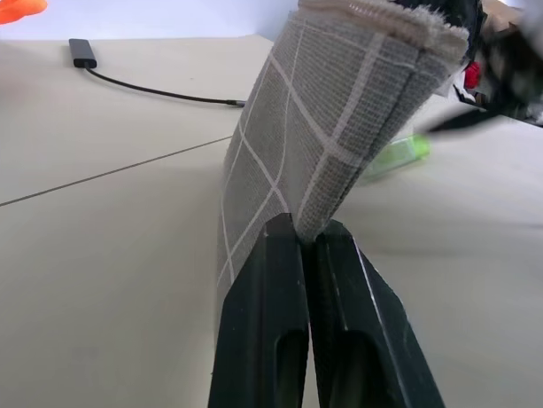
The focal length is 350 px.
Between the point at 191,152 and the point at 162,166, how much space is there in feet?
0.115

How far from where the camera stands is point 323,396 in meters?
0.067

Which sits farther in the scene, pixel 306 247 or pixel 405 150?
pixel 405 150

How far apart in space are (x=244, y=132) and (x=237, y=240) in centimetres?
5.4

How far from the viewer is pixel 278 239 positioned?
0.071 metres

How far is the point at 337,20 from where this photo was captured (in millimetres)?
82

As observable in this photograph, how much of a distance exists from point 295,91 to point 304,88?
0.035 ft

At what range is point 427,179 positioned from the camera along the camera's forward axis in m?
0.343

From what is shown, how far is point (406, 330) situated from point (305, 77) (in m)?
0.071

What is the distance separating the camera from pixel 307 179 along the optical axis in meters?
0.076

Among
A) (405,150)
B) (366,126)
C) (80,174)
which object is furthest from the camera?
(405,150)

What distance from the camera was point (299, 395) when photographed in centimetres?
6.4

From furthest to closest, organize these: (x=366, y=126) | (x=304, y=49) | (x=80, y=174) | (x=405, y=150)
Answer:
(x=405, y=150)
(x=80, y=174)
(x=304, y=49)
(x=366, y=126)

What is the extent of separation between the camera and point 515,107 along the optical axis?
0.797 ft

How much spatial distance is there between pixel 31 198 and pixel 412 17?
0.804 ft

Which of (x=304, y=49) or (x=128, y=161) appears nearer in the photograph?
(x=304, y=49)

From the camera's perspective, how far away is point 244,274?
68mm

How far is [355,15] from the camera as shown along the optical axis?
0.073 m

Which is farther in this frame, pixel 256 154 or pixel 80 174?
pixel 80 174

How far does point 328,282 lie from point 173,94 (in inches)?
15.21

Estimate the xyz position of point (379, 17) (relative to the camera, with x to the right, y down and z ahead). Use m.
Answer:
(0.020, -0.035, 0.065)

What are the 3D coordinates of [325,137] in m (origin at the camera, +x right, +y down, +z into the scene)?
(0.011, -0.014, 0.073)

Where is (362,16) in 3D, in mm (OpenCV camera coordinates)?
(19, -38, 70)
